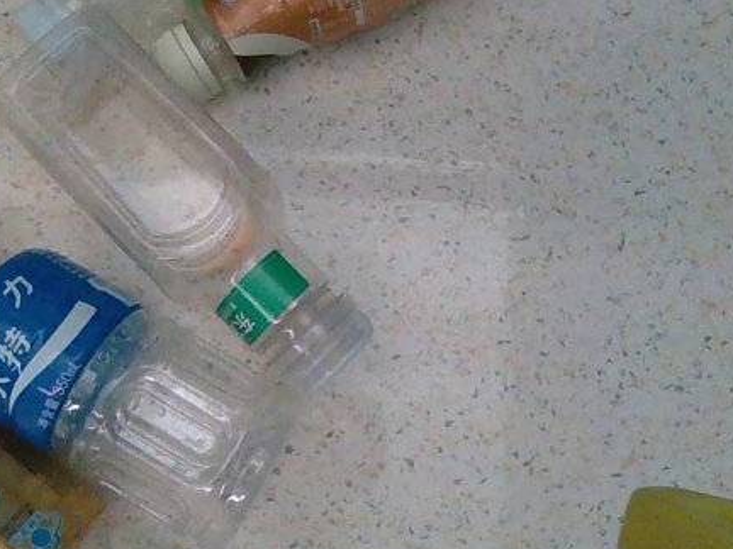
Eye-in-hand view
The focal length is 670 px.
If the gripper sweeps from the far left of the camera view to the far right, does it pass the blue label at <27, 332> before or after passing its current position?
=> before
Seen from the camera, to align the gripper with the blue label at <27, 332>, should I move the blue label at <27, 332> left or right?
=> right
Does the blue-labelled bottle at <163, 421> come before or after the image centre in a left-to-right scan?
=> before
